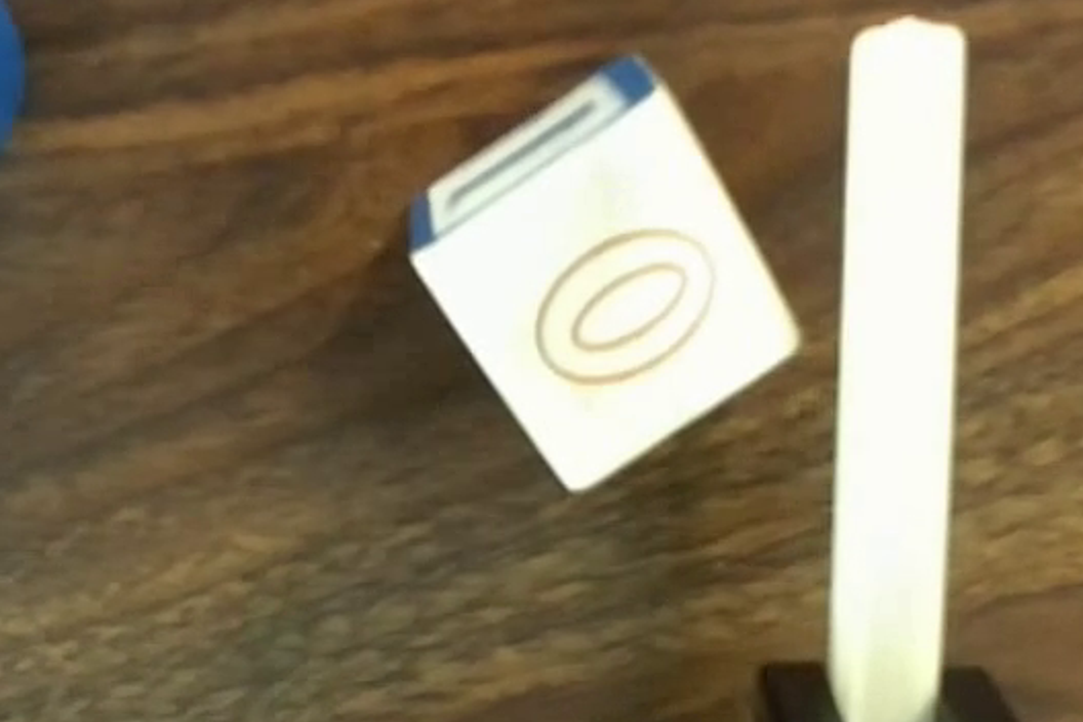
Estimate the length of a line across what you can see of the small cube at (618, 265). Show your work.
Actual size ≈ 3.0 cm
Endpoints: (476, 360), (726, 193)
Apparent size = √((726 - 476)² + (360 - 193)²) = 301 px
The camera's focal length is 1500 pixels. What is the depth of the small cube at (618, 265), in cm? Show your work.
Depth = focal length · actual size / apparent size = 1500 · 3.0 / 301 = 15.0 cm
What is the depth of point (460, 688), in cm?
20.2
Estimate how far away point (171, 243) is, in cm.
17.0
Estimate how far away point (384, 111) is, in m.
0.167
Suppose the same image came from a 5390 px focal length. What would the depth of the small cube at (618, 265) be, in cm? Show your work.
Depth = focal length · actual size / apparent size = 5390 · 3.0 / 301 = 53.7 cm
